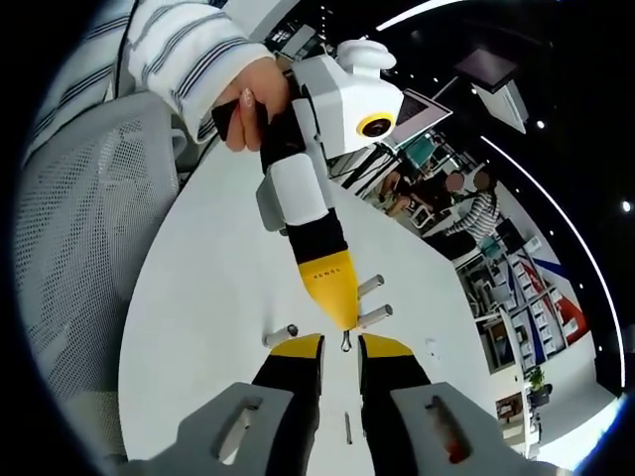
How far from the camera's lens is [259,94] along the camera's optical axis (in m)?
0.11

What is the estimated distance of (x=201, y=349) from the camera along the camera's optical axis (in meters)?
0.17

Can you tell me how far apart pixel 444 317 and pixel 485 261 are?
497.5cm

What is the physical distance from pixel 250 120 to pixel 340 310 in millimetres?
132

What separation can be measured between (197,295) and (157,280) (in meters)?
0.06

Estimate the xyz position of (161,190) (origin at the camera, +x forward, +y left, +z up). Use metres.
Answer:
(0.215, 0.236, 0.072)

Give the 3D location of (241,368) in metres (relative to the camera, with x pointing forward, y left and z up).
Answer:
(0.187, 0.099, -0.140)

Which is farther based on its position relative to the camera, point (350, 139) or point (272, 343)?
point (272, 343)

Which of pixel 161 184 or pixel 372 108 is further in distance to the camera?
pixel 161 184

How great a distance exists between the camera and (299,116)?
0.09 meters

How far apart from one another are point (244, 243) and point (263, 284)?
6.8cm

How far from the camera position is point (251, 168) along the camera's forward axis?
1.312ft

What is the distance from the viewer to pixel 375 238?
1.860ft

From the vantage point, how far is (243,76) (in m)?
0.10

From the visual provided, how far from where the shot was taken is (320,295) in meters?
0.10

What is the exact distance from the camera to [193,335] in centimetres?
17.4

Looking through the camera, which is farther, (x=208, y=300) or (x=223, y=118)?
(x=208, y=300)

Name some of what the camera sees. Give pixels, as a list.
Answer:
- cotter pin [346,342]
